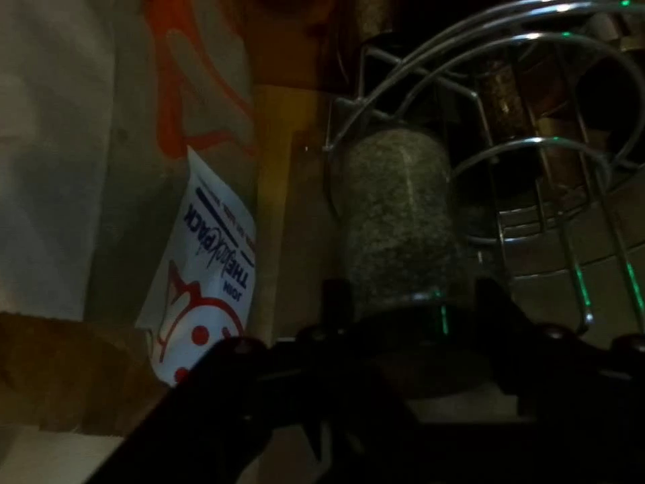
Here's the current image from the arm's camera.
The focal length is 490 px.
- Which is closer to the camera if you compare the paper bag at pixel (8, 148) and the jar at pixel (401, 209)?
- the paper bag
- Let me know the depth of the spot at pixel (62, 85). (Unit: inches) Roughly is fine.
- 6 in
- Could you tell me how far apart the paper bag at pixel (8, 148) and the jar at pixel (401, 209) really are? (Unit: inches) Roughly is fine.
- 5 in
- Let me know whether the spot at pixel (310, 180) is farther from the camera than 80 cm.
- no
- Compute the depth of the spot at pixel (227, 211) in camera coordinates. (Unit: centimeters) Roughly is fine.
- 21 cm
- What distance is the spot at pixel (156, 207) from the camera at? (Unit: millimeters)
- 168 mm
